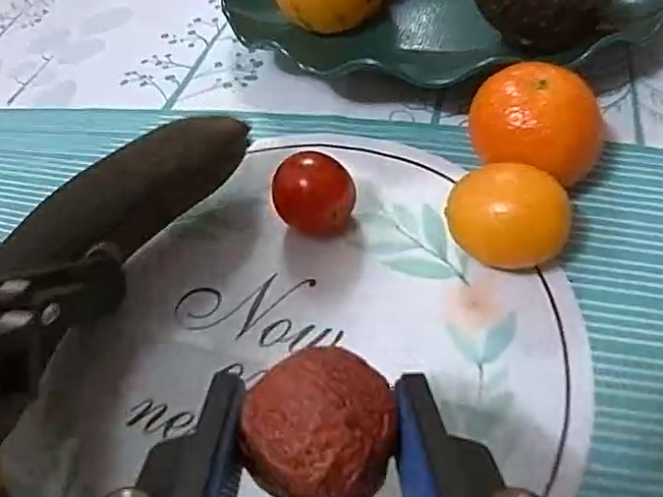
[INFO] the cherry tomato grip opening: 0.028 m
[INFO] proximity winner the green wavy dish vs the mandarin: the mandarin
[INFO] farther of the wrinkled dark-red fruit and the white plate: the white plate
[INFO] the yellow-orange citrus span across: 0.037 m
